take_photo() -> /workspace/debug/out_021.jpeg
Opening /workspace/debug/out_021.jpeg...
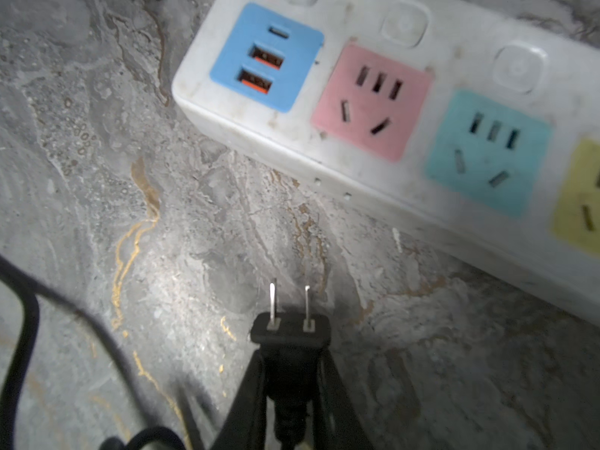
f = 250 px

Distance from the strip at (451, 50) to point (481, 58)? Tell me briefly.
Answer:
roughly 1.1 centimetres
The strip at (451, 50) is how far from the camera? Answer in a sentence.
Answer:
The depth is 9.3 centimetres.
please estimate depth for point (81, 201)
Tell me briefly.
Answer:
11.9 centimetres from the camera.
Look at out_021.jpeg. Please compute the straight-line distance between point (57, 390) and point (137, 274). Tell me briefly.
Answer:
Around 5.7 centimetres.
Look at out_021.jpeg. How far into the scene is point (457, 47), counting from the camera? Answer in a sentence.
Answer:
It's roughly 9.3 centimetres from the lens.
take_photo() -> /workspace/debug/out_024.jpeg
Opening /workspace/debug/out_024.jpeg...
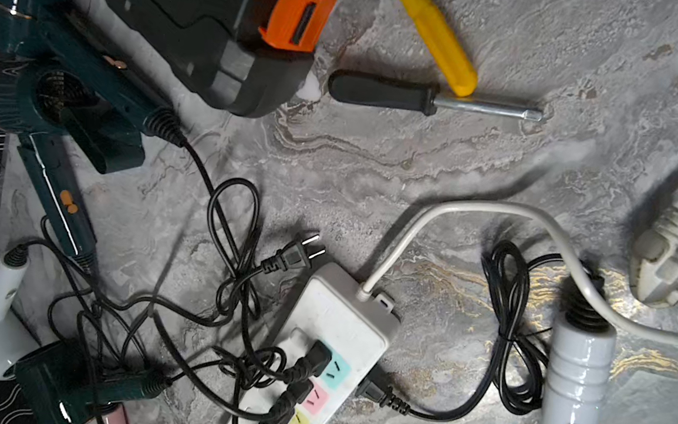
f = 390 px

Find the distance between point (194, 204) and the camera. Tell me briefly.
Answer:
39.9 centimetres from the camera.
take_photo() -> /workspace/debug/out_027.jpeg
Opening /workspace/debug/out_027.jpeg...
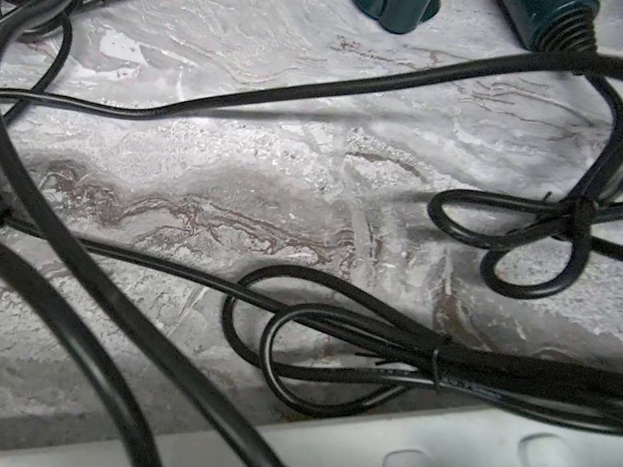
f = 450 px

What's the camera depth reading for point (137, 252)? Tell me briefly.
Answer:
18.4 centimetres.
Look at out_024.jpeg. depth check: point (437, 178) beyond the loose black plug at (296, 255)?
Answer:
No
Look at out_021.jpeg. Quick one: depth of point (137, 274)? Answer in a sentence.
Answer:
It's about 11.4 centimetres away.
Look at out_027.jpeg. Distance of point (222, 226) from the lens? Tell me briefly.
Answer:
Depth: 20.6 centimetres.
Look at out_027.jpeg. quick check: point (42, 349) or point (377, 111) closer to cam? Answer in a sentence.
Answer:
The closer one is point (42, 349).
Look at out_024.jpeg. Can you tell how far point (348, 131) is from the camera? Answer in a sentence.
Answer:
The camera is 29.2 centimetres from point (348, 131).
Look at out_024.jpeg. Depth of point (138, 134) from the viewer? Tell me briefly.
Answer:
Maybe 40.8 centimetres.
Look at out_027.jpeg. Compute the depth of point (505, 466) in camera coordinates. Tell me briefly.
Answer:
15.5 centimetres or so.
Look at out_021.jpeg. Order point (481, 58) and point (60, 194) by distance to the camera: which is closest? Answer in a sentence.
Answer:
It's point (481, 58).
